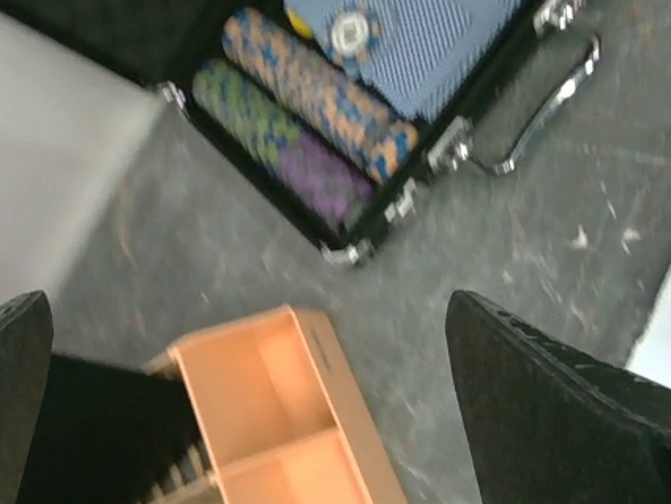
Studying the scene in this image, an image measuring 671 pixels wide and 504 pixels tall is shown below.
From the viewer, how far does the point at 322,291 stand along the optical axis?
0.48 meters

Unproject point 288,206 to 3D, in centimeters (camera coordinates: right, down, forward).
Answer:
(-3.3, -3.1, 45.7)

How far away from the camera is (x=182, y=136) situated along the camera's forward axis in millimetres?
568

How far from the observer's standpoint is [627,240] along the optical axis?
0.39 meters

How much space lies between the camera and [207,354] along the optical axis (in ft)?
1.42

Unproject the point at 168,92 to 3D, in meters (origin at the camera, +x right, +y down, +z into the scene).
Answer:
(-0.133, -0.127, 0.525)

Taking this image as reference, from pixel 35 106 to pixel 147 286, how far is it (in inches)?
6.91

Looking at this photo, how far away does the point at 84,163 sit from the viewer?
0.59 m

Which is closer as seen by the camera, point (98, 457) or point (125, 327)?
point (98, 457)

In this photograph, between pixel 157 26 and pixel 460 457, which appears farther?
pixel 157 26

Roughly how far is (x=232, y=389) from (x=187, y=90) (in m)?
0.23

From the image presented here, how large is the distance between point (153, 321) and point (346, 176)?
0.748ft

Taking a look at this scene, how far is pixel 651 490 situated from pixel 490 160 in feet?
1.20

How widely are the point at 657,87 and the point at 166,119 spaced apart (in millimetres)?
375

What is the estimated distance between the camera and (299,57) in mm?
461

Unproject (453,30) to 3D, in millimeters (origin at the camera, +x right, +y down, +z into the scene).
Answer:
(72, -136, 425)

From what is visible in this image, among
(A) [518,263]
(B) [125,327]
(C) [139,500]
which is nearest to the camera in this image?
(A) [518,263]

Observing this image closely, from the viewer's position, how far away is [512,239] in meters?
0.42

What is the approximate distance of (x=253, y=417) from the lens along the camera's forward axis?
17.49 inches

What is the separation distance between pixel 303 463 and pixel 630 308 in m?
0.21

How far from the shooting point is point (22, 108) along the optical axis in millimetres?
525

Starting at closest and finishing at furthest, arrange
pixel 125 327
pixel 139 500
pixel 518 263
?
1. pixel 518 263
2. pixel 139 500
3. pixel 125 327

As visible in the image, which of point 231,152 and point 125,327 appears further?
point 125,327
